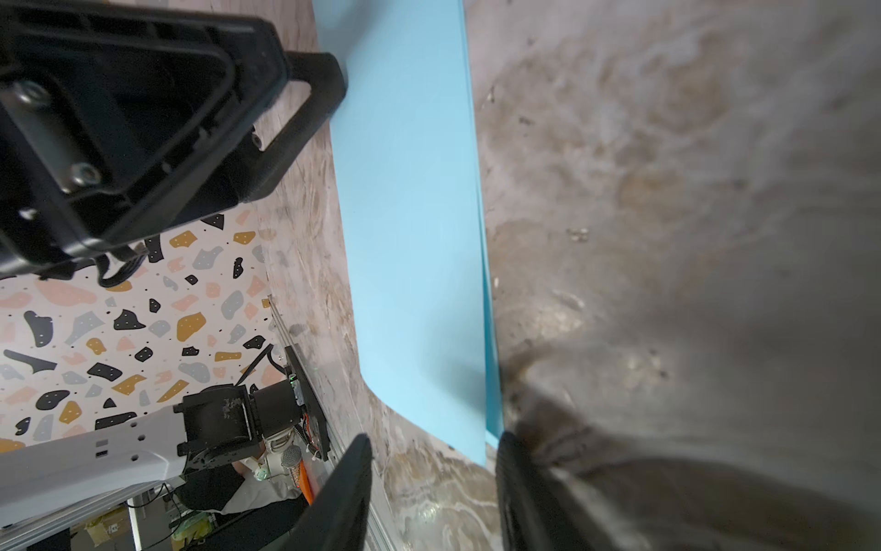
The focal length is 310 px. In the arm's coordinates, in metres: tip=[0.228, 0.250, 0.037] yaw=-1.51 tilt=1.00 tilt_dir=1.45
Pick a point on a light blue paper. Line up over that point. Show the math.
Light blue paper: at (402, 125)
Where the gripper would land: (482, 420)
Error right in the picture ≈ -0.039 m
Error up in the picture ≈ 0.090 m
Picture right, in the arm's axes = (cos(yaw), sin(yaw)) = (cos(-1.51), sin(-1.51)) = (0.061, -0.998)
Picture up, in the arm's axes = (-sin(yaw), cos(yaw)) = (0.998, 0.061)
Move = error right * picture right + error up * picture up = -0.039 * (0.061, -0.998) + 0.090 * (0.998, 0.061) = (0.087, 0.044) m
Goal = tip + move = (0.228, 0.250) + (0.087, 0.044) = (0.315, 0.294) m
Length of the move = sqrt(0.087^2 + 0.044^2) = 0.097 m
Already lined up (within 0.02 m)? 0.097 >= 0.02, so no
